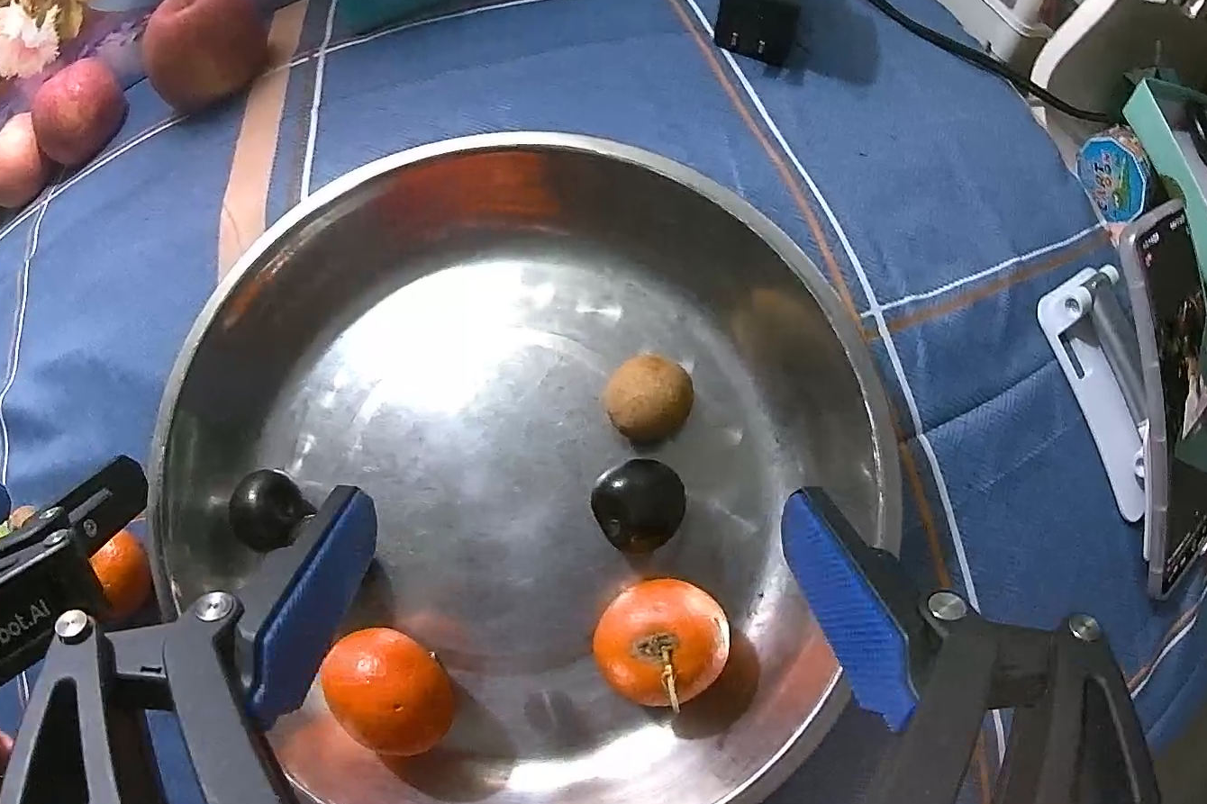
Is a left pan the correct fix for the steel bowl seen at (218, 353) being off-centre?
Options: no | yes
yes
In a left-to-right mirrored copy of this picture, which half holds the part of the steel bowl seen at (218, 353): left or right?
Options: left | right
right
